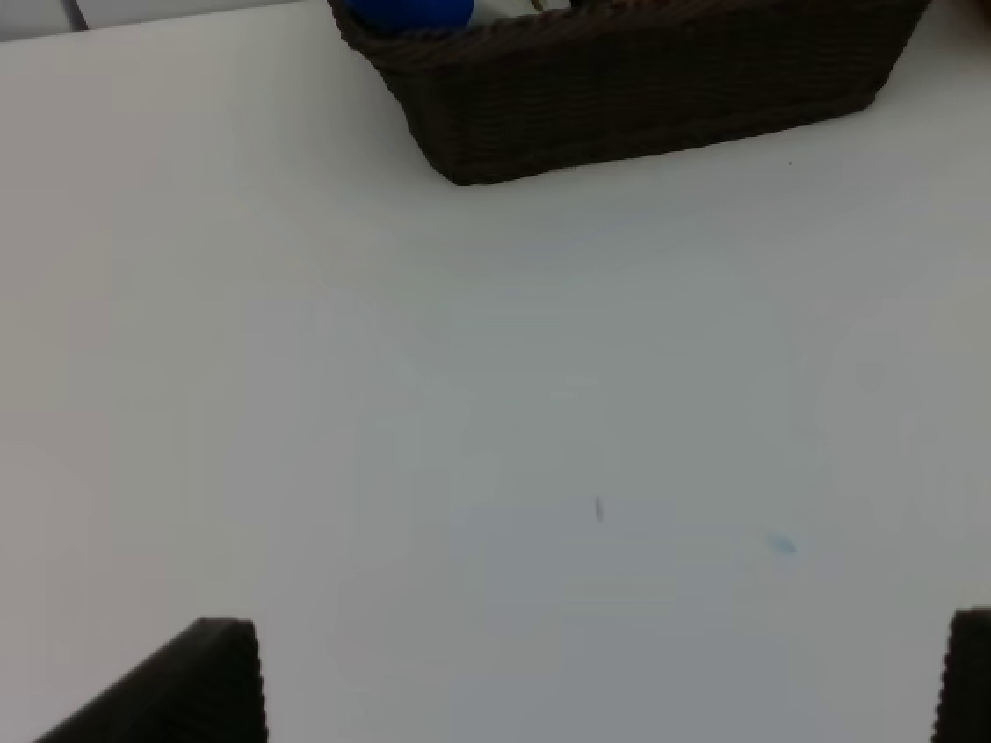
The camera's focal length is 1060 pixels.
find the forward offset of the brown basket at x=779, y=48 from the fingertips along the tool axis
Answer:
16.4 inches
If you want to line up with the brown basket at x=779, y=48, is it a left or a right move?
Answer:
right
